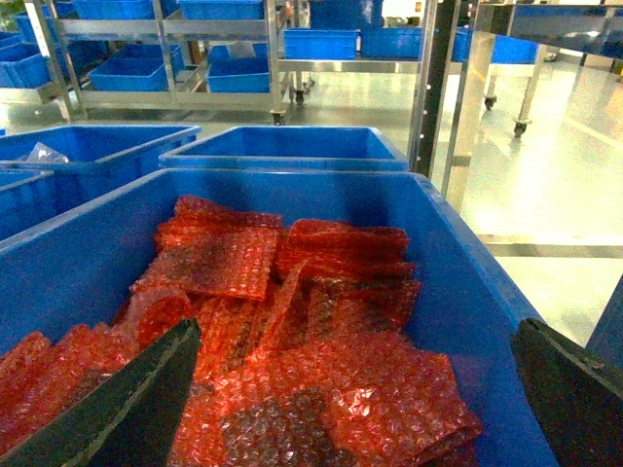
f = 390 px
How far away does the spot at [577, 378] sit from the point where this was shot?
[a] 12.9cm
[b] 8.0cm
[b] 8.0cm
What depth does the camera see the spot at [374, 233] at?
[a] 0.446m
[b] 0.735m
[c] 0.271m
[a] 0.446m
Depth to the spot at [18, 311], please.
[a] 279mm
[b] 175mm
[a] 279mm
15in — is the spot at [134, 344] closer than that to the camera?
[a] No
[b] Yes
[b] Yes
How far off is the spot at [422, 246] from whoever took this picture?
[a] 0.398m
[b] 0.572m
[a] 0.398m
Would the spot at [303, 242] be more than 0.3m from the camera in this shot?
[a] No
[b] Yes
[b] Yes
